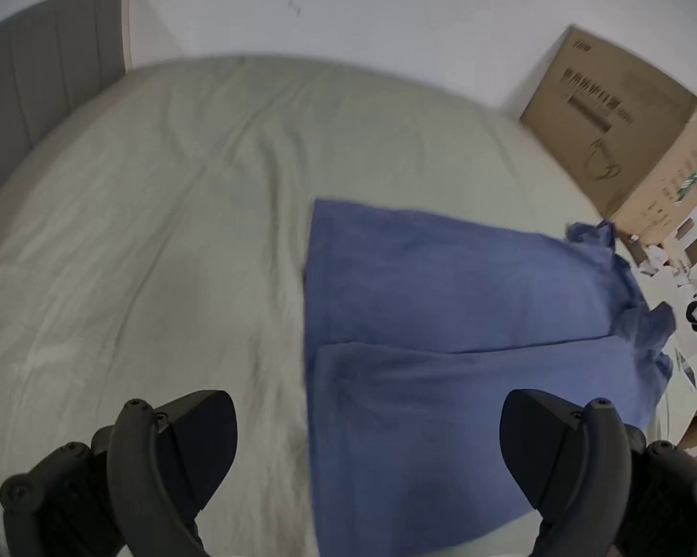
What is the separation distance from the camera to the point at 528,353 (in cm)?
24.0

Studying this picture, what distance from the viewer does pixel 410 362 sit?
21.6cm

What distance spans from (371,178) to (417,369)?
0.813ft

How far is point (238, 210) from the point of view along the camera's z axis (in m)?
0.27

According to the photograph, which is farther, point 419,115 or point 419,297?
point 419,115

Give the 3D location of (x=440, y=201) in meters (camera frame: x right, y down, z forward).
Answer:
(0.125, -0.106, 0.349)

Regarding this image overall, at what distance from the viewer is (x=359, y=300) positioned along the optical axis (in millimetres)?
240

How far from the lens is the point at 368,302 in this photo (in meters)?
0.24

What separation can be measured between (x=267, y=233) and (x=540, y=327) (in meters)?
0.32

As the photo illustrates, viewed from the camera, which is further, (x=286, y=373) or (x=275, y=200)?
(x=275, y=200)

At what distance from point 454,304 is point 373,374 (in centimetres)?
11.2

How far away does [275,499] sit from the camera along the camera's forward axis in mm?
142

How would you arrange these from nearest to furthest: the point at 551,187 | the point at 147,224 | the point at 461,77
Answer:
the point at 147,224 → the point at 551,187 → the point at 461,77

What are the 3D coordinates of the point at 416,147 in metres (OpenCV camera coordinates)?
(0.114, -0.227, 0.425)

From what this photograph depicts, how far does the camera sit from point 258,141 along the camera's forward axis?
0.35 m

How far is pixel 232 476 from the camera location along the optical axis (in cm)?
14.5

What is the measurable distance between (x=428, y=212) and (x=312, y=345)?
0.22 meters

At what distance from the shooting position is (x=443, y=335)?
23.6 centimetres

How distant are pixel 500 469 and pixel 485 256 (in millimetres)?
238

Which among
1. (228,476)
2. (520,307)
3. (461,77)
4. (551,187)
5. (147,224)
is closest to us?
(228,476)

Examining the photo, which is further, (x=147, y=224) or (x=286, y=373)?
(x=147, y=224)

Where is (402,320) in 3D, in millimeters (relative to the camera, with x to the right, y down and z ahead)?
(48, 38, 236)

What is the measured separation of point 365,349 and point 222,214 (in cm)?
19.7
